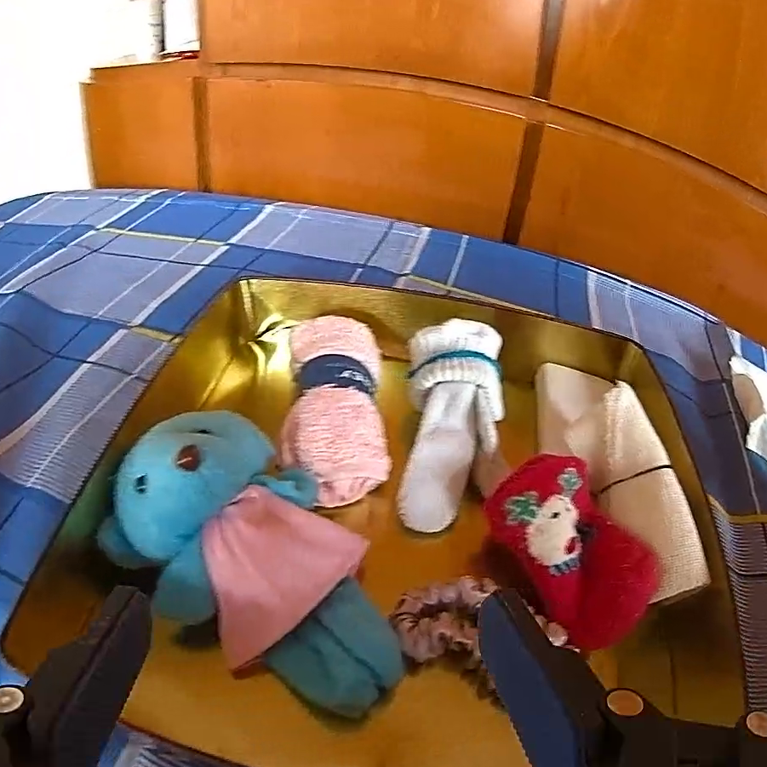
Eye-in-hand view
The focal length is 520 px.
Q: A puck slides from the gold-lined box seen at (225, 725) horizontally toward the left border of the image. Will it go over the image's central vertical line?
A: No.
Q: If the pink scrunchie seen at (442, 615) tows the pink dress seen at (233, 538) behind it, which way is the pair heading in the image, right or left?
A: Right.
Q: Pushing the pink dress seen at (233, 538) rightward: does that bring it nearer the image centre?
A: Yes.
